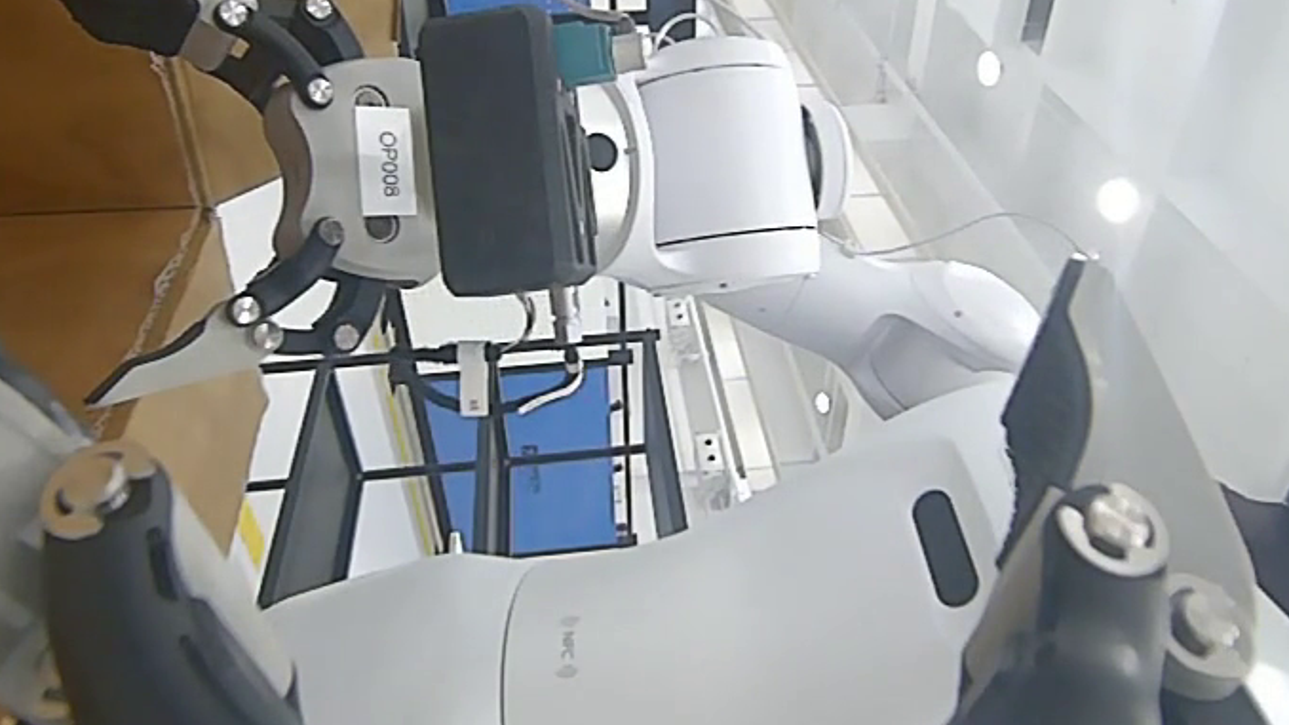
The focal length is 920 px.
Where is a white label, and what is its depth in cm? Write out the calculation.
Location: (383, 132)
Edges: (383, 107), (389, 214)
Apparent size = √((389 - 383)² + (214 - 107)²) = 107 px
Real size ≈ 3.4 cm
Depth = focal length × real size / apparent size = 920 × 3.4 / 107 = 29.2 cm
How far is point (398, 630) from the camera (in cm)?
57.6
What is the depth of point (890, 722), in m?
0.446
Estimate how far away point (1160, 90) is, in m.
4.499
